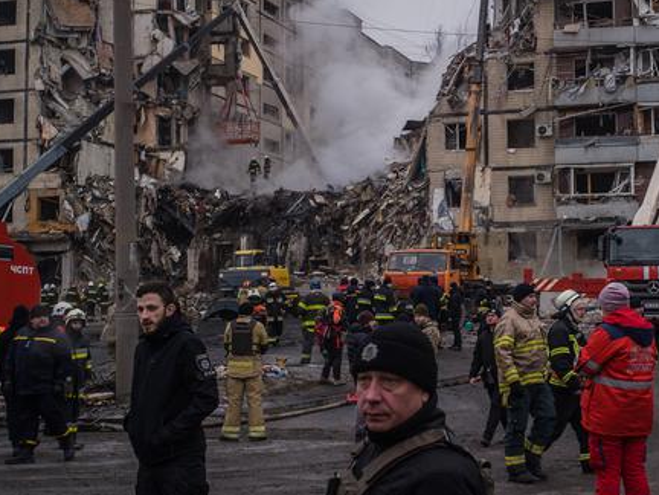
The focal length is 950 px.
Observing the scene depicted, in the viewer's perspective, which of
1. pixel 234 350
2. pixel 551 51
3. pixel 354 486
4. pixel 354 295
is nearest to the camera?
pixel 354 486

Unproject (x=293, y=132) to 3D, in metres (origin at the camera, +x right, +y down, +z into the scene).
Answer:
(-2.43, -8.15, 68.14)

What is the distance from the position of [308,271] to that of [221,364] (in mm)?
29161

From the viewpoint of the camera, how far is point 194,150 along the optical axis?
5883cm

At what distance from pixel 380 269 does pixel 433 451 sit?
4131 centimetres

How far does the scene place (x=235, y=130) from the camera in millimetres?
60336

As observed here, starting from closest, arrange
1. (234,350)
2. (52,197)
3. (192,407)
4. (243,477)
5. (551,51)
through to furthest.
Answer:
(192,407) < (243,477) < (234,350) < (551,51) < (52,197)

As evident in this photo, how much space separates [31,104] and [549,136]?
1088 inches

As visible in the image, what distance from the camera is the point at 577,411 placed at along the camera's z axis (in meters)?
9.92

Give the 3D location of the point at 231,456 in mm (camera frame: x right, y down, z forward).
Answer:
(-1158, 2504, 11630)

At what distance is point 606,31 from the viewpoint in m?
42.3

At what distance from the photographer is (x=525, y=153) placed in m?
44.7

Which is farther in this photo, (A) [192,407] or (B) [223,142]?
(B) [223,142]

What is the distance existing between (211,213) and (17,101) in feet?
38.4

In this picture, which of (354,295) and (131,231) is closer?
(131,231)

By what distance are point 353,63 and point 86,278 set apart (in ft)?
104

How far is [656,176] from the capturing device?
22372 mm

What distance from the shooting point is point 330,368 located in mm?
18705

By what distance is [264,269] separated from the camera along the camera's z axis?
126 ft

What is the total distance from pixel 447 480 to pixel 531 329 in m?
7.10

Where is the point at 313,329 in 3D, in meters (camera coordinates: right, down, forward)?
(-0.32, 1.80, 21.08)

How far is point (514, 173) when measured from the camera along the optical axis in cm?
4487
